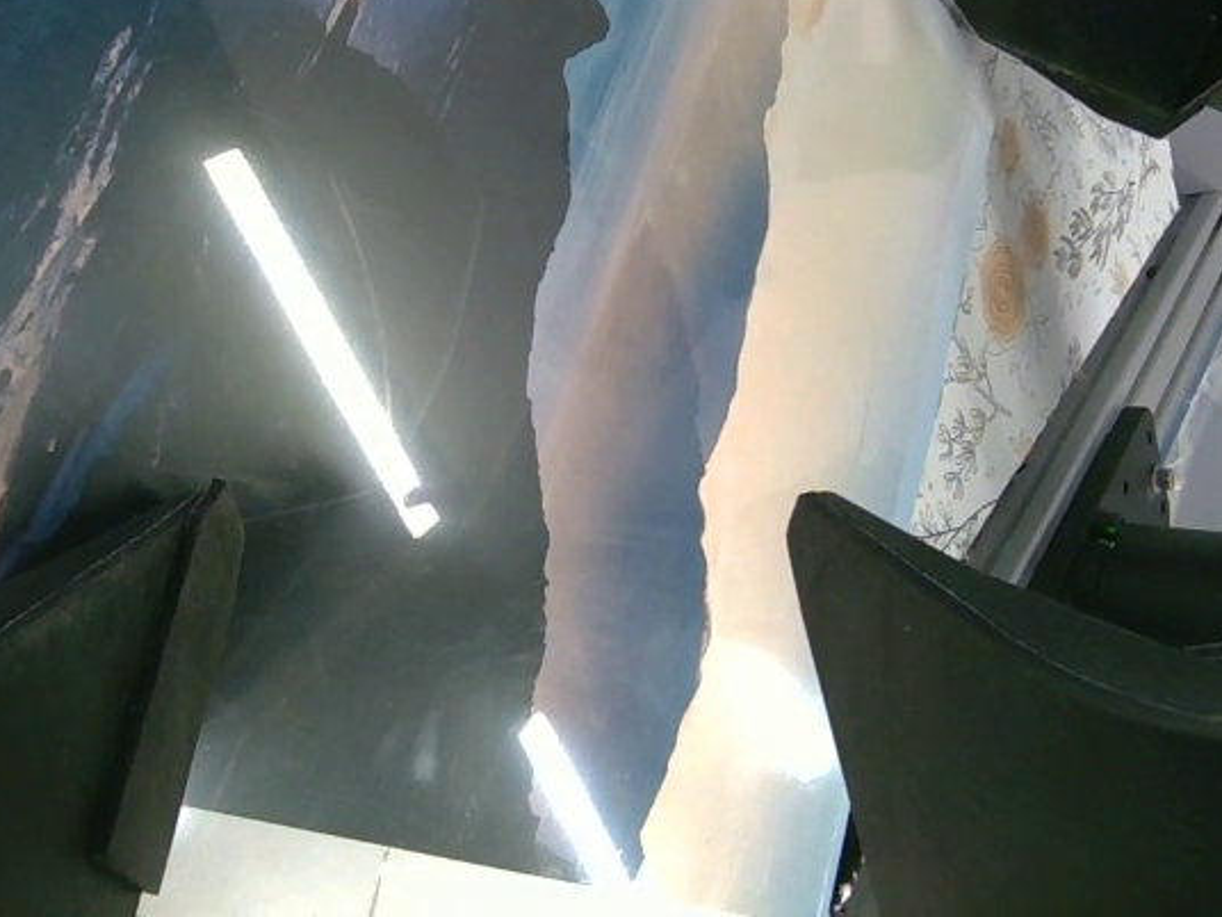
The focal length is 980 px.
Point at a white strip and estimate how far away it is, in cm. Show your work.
Location: (247, 204)
Endpoints: (222, 154), (428, 533)
Span in pixels = sqrt((428 - 222)^2 + (533 - 154)^2) = 431 px
Physical span: about 7.5 cm
Depth = focal length * physical span / span in pixels = 980 * 7.5 / 431 = 17.1 cm
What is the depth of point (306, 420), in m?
0.165
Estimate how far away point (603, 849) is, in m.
0.212
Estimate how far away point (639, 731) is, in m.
0.220
